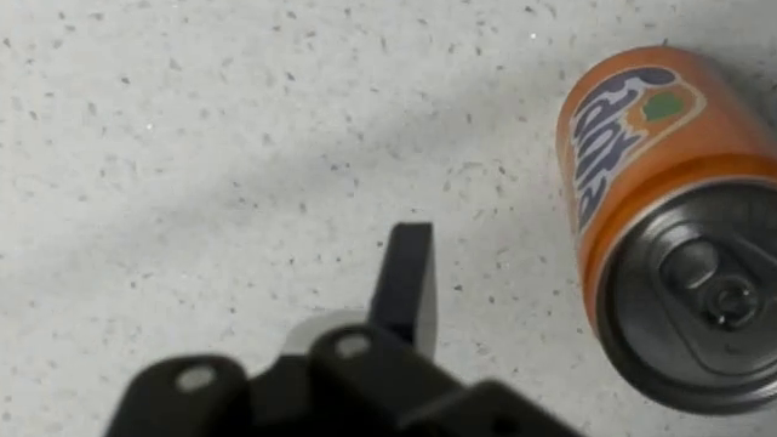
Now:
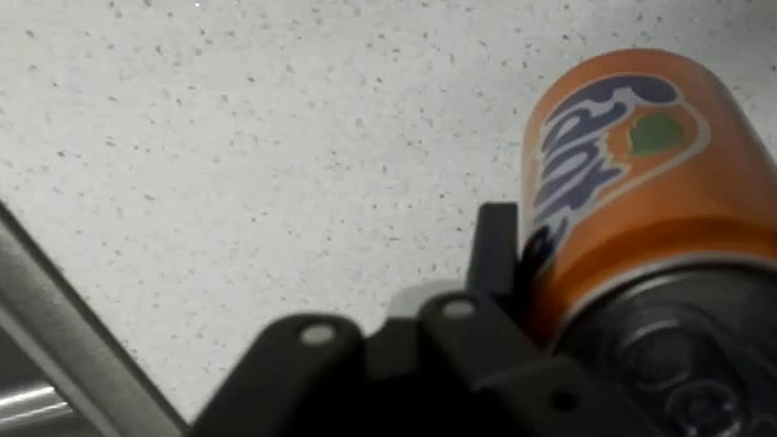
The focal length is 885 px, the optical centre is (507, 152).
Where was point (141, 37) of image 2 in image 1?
out of view
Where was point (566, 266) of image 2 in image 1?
moved
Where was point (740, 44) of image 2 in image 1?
[756, 12]
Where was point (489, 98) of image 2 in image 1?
[434, 99]
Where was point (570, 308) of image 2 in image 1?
moved
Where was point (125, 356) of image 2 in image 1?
out of view
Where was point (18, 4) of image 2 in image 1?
out of view
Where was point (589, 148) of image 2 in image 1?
moved
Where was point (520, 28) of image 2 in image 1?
out of view
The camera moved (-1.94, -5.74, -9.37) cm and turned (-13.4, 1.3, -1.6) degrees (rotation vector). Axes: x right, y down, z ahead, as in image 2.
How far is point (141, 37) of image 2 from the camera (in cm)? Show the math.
Match in image 1: out of view, so can't triangulate
Depth by eye ~ 33.3 cm
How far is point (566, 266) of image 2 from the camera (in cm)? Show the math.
Match in image 1: it moved, so can't triangulate
Depth by eye ~ 13.9 cm
